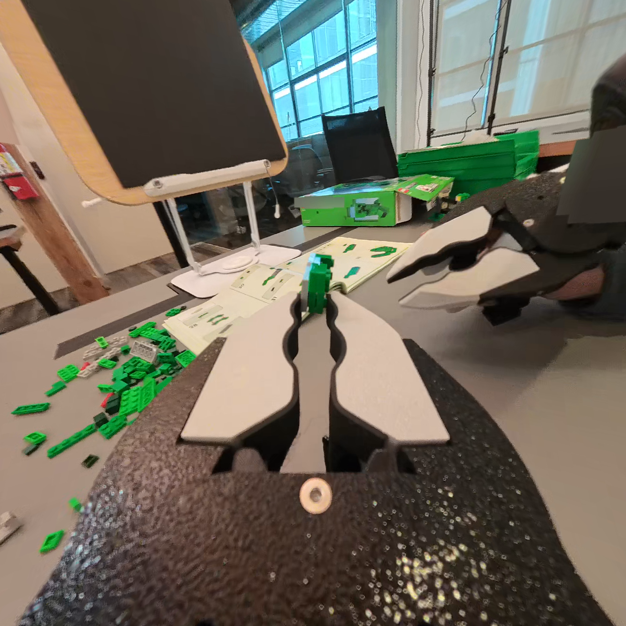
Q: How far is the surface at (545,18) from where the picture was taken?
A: 108.2 in.
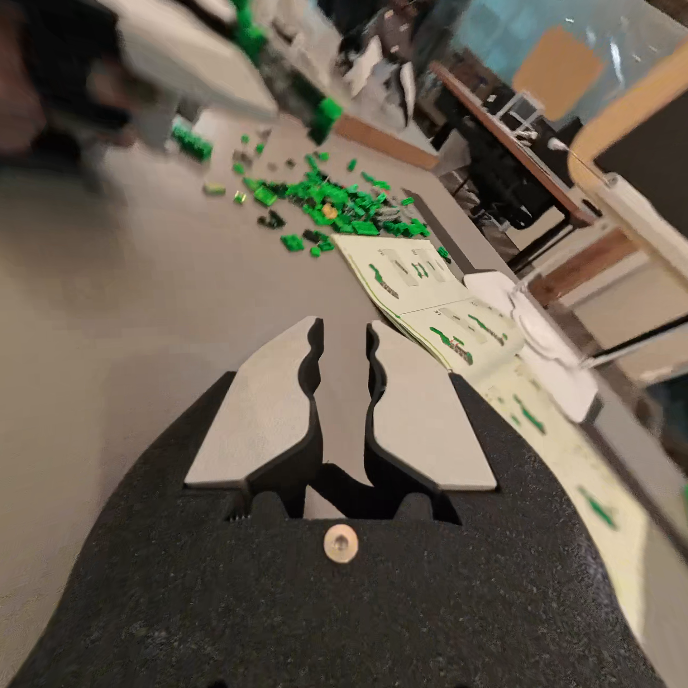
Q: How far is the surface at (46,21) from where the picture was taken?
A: 3.9 in.
